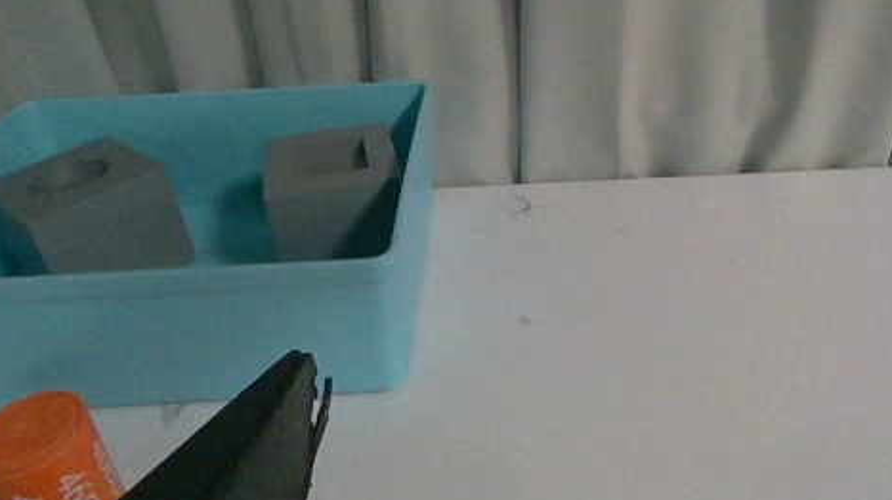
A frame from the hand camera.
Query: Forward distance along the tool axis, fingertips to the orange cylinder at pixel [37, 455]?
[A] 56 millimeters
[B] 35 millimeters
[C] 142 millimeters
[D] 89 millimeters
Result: C
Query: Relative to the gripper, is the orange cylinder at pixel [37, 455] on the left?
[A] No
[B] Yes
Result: B
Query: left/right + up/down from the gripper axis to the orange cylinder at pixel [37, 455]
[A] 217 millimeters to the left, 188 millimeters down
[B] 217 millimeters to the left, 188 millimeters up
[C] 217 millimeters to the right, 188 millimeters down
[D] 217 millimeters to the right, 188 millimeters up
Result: A
